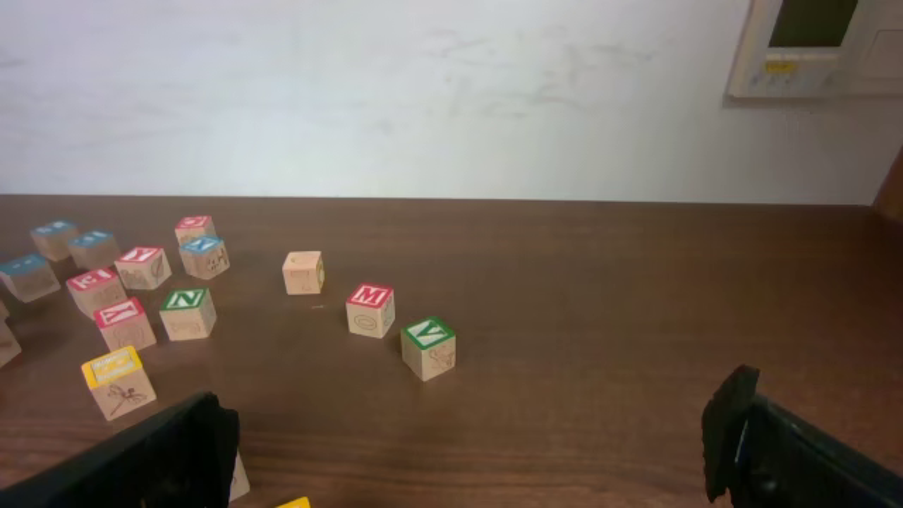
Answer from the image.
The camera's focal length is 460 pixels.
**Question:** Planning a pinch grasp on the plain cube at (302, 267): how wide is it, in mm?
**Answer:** 35

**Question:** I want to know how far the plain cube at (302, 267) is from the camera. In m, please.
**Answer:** 0.413

